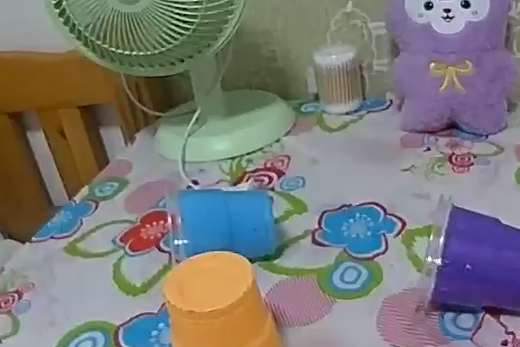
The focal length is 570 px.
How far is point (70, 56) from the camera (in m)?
0.776
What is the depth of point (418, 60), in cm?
56.8
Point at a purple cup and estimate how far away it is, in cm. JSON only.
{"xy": [487, 261], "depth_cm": 32.8}
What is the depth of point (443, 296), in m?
0.344
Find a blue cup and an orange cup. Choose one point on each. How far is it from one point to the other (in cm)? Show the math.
Blue cup: at (224, 224), depth ≈ 41.8 cm
Orange cup: at (224, 330), depth ≈ 30.4 cm
Offset across the image ≈ 5.4 cm
Depth offset = 41.8 - 30.4 = 11.4 cm
Total distance = √(offset across the image² + depth offset²) = √(5.4² + 11.4²) = 12.6 cm
